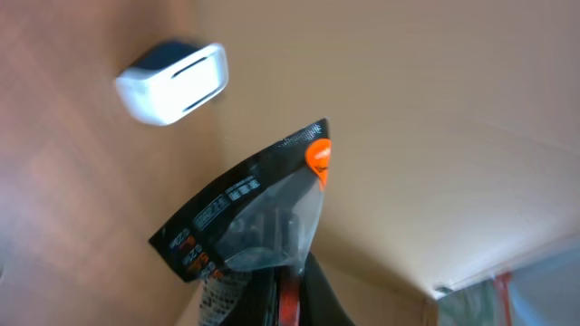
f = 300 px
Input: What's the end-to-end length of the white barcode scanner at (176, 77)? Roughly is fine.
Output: 16 centimeters
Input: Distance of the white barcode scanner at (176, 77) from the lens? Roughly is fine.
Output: 39 centimeters
